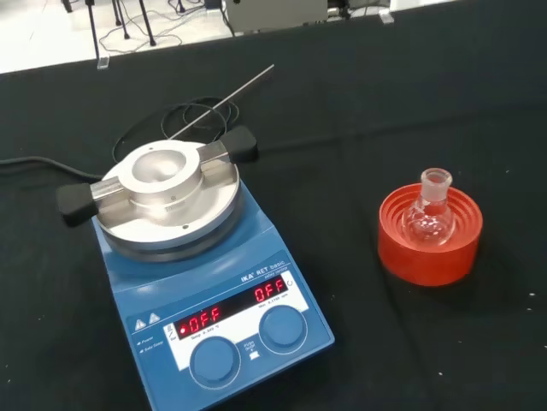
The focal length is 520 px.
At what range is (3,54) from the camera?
8.675ft

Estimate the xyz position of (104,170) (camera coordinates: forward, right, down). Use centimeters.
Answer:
(69.2, -22.6, -4.7)

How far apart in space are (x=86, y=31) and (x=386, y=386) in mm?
2765

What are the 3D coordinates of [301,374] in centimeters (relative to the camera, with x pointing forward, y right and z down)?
(45.4, 2.2, 14.6)

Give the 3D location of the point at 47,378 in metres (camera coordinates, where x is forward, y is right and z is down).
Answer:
(0.478, -0.207, 0.157)

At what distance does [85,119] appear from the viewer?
0.786m

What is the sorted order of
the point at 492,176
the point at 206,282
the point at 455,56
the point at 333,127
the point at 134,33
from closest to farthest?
the point at 206,282
the point at 492,176
the point at 333,127
the point at 455,56
the point at 134,33

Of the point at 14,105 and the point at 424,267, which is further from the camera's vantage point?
the point at 14,105

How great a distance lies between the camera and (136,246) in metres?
0.469

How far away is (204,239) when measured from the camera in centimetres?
47.7

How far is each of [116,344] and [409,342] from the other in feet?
0.888

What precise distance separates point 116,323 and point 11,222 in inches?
8.88

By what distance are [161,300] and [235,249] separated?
80 mm

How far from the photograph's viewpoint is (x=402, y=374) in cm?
44.5

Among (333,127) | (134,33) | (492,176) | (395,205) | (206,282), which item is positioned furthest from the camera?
(134,33)

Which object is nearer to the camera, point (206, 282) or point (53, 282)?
point (206, 282)

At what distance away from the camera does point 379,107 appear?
0.731 m

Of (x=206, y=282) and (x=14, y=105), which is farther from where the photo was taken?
(x=14, y=105)

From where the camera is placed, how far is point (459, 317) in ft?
1.569

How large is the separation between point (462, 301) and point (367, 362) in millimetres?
111

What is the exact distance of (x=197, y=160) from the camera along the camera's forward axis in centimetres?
49.2

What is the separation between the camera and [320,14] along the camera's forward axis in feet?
7.313

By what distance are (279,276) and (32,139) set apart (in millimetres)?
486
